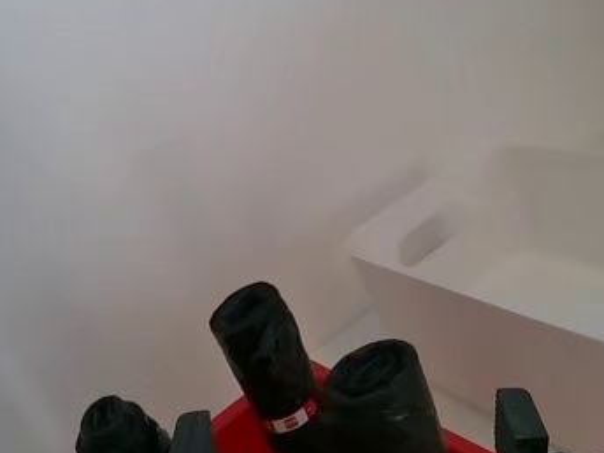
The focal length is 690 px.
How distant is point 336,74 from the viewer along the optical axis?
1.929 ft

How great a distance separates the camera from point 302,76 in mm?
570

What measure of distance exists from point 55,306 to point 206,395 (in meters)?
0.152

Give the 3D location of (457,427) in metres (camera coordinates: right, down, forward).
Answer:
(0.109, 0.140, 0.486)

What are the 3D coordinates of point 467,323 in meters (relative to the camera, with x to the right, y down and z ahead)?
(0.105, 0.061, 0.436)

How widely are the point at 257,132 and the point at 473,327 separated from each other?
0.770ft

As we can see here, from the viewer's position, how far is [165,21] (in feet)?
1.629

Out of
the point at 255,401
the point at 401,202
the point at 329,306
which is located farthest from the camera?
the point at 329,306

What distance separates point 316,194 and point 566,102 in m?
0.357

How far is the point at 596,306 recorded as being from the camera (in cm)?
54.7

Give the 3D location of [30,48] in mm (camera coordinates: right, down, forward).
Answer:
(-176, -116, 450)

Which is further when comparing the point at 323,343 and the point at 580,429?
the point at 323,343

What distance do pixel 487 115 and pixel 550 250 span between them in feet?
0.554

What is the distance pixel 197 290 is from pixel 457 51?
0.340m

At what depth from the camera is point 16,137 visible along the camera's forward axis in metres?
0.456

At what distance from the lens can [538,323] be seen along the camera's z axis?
0.377 metres

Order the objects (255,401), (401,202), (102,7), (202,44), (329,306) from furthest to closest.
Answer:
(329,306) > (401,202) > (202,44) > (102,7) > (255,401)

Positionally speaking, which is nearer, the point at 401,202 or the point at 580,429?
the point at 580,429

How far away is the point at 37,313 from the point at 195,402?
15.4 cm

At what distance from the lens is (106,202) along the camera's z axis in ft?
1.635

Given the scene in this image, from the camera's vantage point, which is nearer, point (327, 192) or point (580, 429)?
point (580, 429)

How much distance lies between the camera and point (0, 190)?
1.500 feet

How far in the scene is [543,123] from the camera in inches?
29.88
